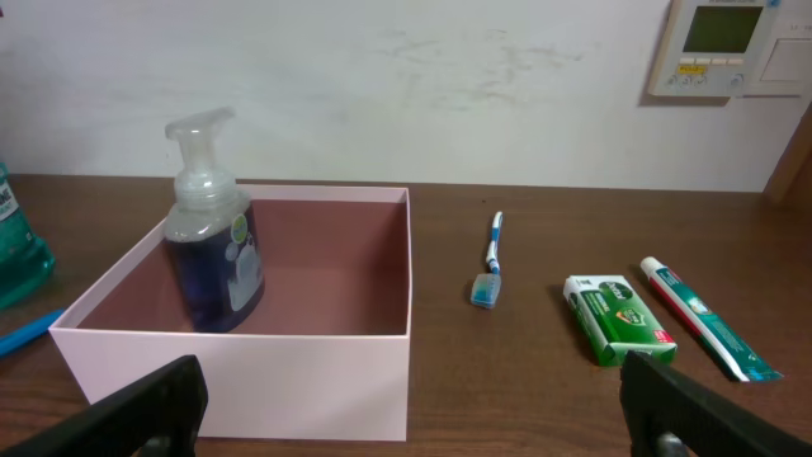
As seen in the picture, which way should the gripper move horizontally to make room between itself and the bottle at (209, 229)? Right.
Which side of the image would the bottle move toward on its way to the toothpaste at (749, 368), the left or the right? Right.
For the toothpaste to reach the bottle, which vertical direction in the image does it need to move? Up.
